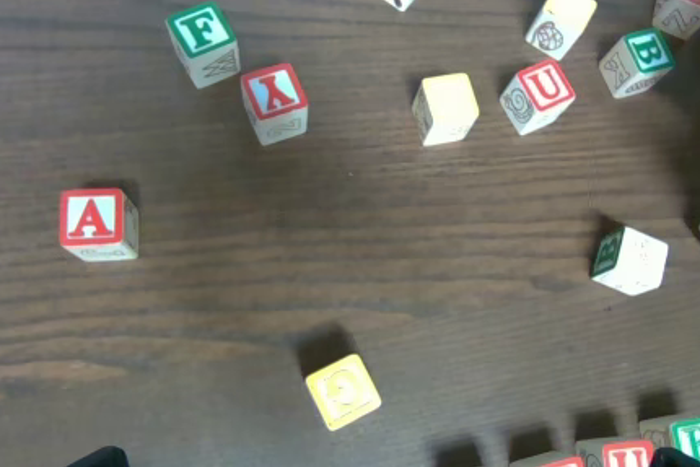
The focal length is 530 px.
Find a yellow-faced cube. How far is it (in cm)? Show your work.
Location: (344, 394)
Edge pixels: (330, 364), (357, 418)
Size in the image = sqrt((357 - 330)^2 + (418 - 364)^2) = 60 px
Real size: about 3.0 cm
Depth = focal length * real size / size in the image = 530 * 3.0 / 60 = 26.5 cm
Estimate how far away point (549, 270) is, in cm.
33.5
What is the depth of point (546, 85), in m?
0.326
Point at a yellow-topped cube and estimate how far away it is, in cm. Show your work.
Location: (446, 109)
Edge pixels: (439, 77), (452, 140)
Size in the image = sqrt((452 - 439)^2 + (140 - 77)^2) = 64 px
Real size: about 3.7 cm
Depth = focal length * real size / size in the image = 530 * 3.7 / 64 = 30.6 cm
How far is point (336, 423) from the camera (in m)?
0.266
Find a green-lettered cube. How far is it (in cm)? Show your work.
Location: (204, 39)
Edge pixels: (177, 55), (233, 33)
Size in the image = sqrt((233 - 177)^2 + (55 - 33)^2) = 60 px
Real size: about 3.3 cm
Depth = focal length * real size / size in the image = 530 * 3.3 / 60 = 29.1 cm
